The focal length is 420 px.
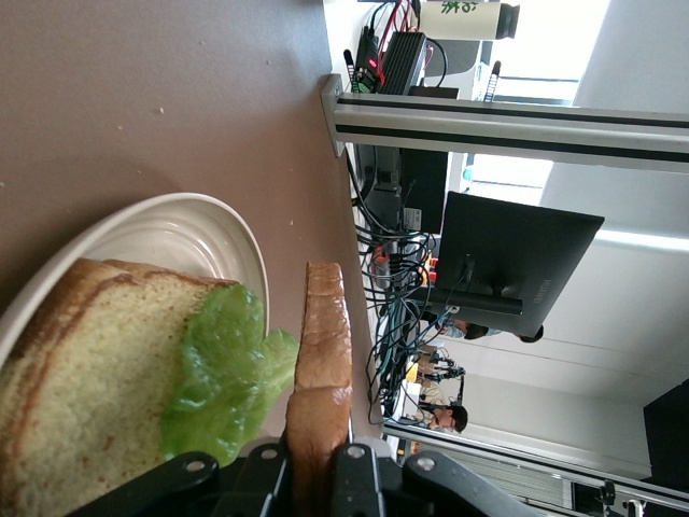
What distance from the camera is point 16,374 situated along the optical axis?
12.8 cm

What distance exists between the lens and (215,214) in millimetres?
230

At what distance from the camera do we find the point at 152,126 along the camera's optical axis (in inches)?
8.06

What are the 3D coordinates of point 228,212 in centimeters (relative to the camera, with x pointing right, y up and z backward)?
(-6.7, 2.8, -23.2)

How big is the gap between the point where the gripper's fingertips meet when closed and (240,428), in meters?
0.091

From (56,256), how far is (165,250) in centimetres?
6.5

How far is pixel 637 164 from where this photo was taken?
38.5cm

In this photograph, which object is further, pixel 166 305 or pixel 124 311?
pixel 166 305

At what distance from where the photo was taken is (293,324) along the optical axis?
1.441ft

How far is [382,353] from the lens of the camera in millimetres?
1098

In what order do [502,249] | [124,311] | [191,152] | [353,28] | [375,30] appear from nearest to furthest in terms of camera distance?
1. [124,311]
2. [191,152]
3. [353,28]
4. [375,30]
5. [502,249]

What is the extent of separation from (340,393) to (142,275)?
0.336ft

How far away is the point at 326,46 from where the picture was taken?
0.412 metres

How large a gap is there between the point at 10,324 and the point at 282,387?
0.607 feet

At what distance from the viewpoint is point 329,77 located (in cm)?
43.1

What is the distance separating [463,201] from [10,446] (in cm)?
90.2

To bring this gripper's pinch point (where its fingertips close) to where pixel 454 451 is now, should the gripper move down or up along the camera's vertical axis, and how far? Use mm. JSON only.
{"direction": "down", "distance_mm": 586}

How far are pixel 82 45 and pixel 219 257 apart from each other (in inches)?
4.97

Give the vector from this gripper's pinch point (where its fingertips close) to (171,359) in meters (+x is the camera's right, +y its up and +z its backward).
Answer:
(-0.074, 0.017, -0.033)

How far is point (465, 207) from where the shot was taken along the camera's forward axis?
940 mm

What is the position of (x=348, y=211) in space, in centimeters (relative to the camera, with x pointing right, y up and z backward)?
(0.0, 7.1, -58.1)

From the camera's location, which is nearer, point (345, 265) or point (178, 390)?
point (178, 390)

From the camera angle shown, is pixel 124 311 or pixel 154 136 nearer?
pixel 124 311

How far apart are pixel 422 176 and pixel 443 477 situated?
572 mm

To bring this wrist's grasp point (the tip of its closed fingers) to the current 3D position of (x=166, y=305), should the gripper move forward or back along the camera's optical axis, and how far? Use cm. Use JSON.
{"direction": "forward", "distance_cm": 2.3}

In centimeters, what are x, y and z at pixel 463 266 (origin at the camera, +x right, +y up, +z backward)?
(29.7, -0.9, -107.9)

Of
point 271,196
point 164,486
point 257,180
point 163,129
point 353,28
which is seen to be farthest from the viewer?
point 353,28
